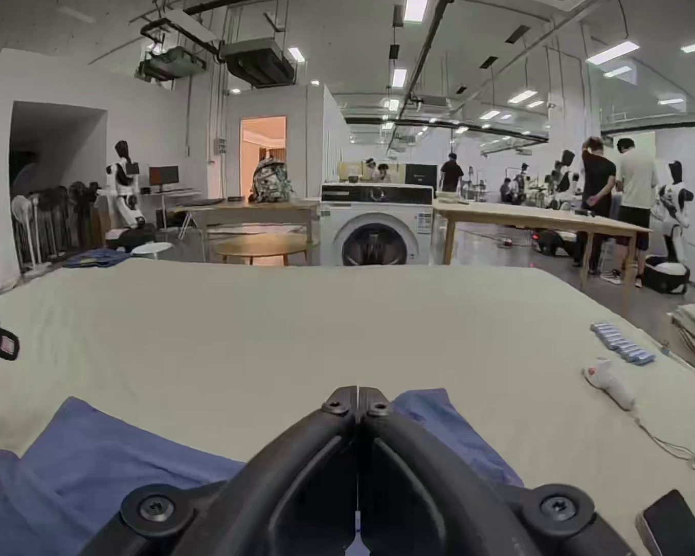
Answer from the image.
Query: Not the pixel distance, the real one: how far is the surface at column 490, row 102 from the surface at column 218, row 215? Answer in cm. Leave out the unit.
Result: 853
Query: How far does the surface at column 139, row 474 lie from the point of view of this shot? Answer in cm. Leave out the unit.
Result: 23
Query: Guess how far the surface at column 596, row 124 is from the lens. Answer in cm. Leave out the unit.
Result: 413
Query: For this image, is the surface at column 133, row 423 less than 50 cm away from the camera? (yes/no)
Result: Yes.
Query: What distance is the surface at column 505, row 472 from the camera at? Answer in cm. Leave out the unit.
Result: 24
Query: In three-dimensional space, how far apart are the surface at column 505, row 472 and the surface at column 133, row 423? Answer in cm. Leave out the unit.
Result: 47
